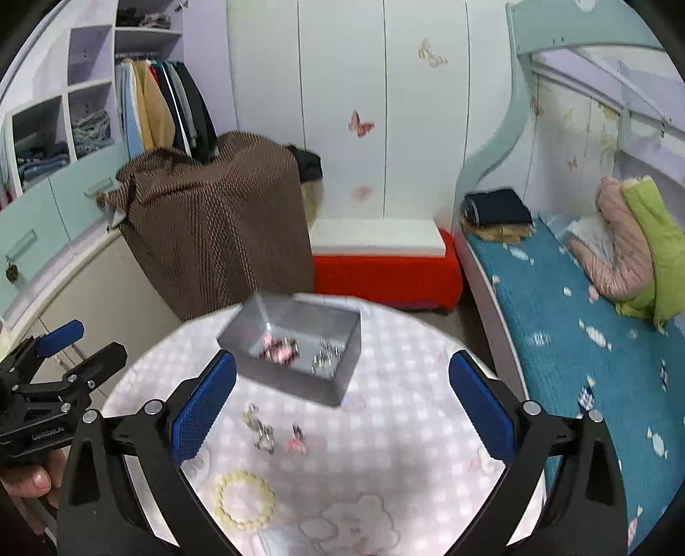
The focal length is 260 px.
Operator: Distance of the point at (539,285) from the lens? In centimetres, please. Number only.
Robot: 79.0
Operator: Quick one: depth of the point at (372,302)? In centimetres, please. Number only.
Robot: 126.9
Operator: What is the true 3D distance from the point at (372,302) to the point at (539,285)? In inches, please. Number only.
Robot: 30.3
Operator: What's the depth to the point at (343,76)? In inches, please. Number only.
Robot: 37.5
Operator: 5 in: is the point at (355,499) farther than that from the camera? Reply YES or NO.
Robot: YES.
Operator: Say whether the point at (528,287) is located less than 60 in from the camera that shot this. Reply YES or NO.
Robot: YES.
